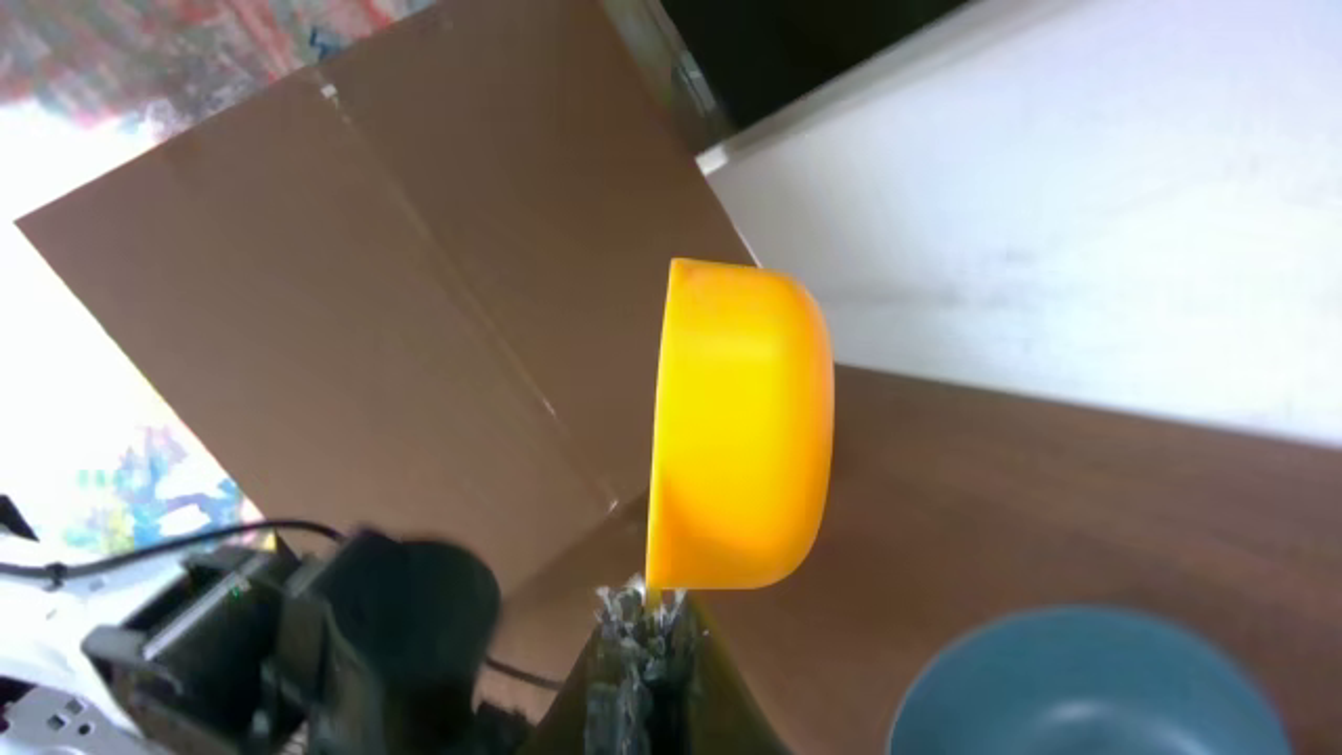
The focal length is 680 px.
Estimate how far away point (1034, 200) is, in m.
0.570
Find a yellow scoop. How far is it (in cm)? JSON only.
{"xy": [743, 428], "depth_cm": 9.4}
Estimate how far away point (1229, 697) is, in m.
0.300
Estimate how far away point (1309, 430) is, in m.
0.493
